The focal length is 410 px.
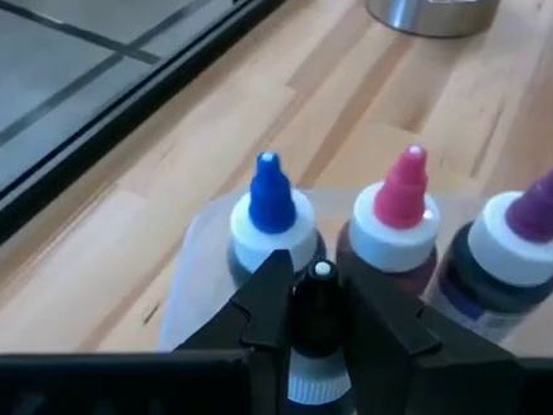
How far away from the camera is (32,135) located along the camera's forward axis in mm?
1584

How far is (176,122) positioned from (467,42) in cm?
27.1

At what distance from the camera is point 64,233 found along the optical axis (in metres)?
0.251

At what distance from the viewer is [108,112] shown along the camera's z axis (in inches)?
11.77

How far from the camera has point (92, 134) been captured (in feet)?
0.929

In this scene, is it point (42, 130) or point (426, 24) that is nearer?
point (426, 24)

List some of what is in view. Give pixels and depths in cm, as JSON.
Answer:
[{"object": "white-capped food coloring bottle", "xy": [318, 307], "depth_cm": 9.4}]

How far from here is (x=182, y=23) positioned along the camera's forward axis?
2.091m

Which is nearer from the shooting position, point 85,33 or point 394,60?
point 394,60

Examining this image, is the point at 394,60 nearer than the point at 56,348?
No

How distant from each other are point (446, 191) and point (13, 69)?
2.169 metres

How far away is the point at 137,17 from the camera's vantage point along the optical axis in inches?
85.77

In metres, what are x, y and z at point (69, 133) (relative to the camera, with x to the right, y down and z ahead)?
(-0.142, -0.051, 0.284)

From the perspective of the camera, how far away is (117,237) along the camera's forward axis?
0.247m

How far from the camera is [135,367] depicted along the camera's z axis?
0.114 feet

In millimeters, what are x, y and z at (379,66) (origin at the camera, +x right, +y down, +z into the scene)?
(88, -120, 349)

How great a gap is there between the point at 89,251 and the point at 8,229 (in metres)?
0.054

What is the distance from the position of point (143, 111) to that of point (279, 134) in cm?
10.5
